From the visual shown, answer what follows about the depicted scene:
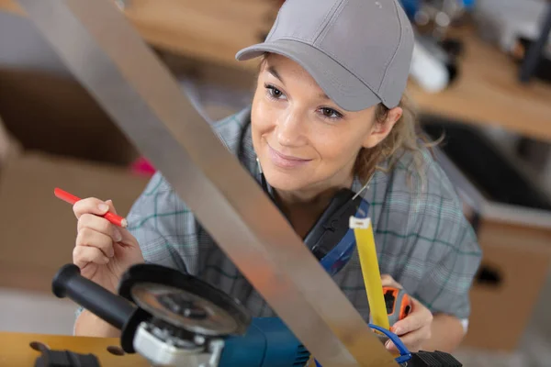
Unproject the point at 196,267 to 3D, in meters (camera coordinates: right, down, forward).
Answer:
(-0.11, 0.12, 1.01)

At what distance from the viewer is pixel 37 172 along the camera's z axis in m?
1.80

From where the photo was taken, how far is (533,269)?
2.00m

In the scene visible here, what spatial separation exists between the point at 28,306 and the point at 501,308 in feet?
4.31

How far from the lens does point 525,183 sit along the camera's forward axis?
2166 millimetres

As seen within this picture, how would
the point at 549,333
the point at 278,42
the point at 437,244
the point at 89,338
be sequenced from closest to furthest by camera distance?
the point at 89,338 → the point at 278,42 → the point at 437,244 → the point at 549,333

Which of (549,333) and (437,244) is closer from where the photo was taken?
(437,244)

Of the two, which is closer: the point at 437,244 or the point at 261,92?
the point at 261,92

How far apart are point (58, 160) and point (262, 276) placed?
137 centimetres

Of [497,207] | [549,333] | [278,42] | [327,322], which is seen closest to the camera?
[327,322]

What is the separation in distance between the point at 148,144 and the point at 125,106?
0.03m

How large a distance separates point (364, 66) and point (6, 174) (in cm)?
124

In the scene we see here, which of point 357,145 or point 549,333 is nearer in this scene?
point 357,145

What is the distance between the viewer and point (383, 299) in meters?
0.79

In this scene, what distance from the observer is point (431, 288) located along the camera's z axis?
111cm

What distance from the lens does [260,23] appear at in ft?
6.14

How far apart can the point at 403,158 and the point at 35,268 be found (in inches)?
46.3

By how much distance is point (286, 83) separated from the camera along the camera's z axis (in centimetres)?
84

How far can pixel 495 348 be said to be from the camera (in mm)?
2145

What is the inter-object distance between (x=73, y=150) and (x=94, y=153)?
0.06 meters

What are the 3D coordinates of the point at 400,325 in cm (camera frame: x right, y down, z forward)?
(14, 16, 82)

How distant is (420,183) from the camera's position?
1.11 m

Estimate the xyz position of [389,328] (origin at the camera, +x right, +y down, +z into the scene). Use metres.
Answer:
(0.13, 0.16, 0.80)
